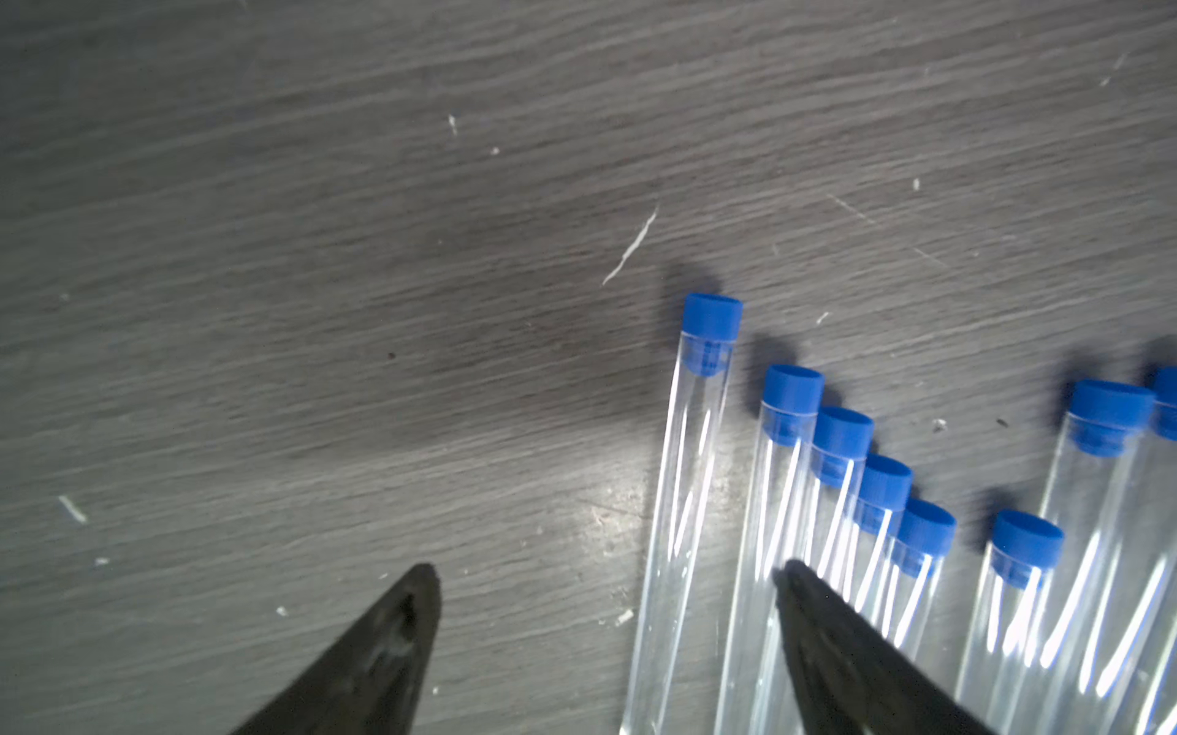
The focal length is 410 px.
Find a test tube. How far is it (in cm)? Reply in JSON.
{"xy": [708, 312], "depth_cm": 11.0}
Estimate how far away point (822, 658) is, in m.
0.074
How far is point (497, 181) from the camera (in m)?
0.112
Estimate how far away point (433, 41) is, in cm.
10.5
